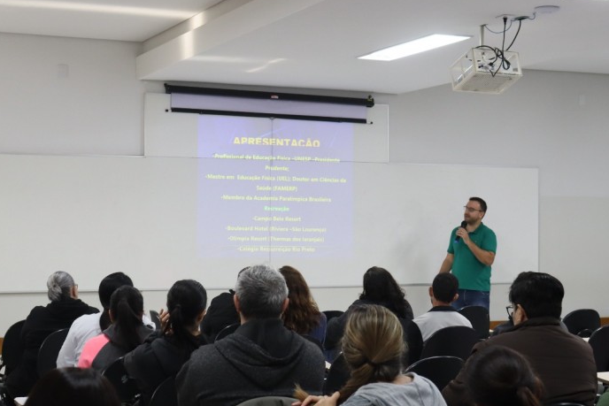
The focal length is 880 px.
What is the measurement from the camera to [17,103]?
7.46 m

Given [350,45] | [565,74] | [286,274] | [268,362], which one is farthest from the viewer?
[565,74]

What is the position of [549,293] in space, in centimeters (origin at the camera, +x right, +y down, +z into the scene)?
(94, 35, 332)

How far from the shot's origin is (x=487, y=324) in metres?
6.41

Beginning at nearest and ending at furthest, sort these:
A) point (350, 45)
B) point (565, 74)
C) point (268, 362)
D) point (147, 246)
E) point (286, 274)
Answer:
point (268, 362), point (286, 274), point (350, 45), point (147, 246), point (565, 74)

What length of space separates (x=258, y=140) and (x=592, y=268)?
413cm

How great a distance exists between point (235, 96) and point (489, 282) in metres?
3.00

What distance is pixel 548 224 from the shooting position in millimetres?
9477

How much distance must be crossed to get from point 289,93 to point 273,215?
116cm

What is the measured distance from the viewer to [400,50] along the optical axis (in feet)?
21.8

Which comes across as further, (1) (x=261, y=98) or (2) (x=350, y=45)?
(1) (x=261, y=98)

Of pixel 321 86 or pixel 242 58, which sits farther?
pixel 321 86

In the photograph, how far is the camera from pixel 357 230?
8.54 m

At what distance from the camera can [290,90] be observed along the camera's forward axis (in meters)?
8.36

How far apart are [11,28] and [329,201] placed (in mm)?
3206

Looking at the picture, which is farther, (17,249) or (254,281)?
(17,249)

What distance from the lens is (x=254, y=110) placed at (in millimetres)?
8170

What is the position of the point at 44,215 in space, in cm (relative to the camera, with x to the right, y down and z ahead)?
(-221, 11, 749)

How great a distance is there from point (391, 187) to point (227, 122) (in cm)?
177

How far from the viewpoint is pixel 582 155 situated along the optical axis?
9.63 metres

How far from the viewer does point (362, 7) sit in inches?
207

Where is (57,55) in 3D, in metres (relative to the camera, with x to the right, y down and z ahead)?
(-2.11, -1.27, 7.60)

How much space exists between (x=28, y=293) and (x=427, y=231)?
3.87m
